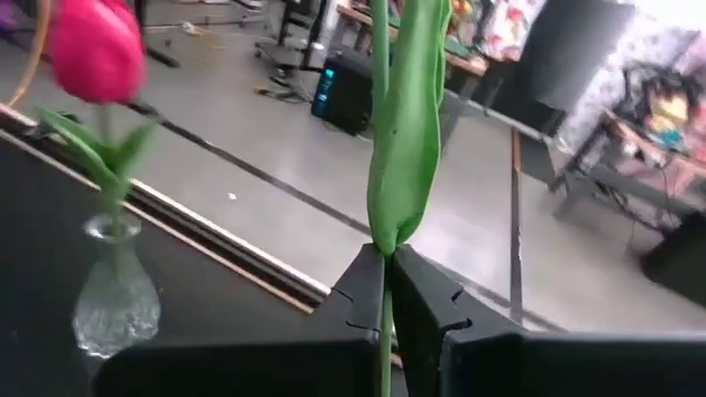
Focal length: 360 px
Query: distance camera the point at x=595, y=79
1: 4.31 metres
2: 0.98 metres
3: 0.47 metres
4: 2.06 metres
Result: 1
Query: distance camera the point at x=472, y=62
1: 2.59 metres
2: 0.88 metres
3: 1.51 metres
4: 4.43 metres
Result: 1
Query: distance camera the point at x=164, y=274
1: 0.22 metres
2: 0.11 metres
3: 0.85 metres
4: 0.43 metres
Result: 4
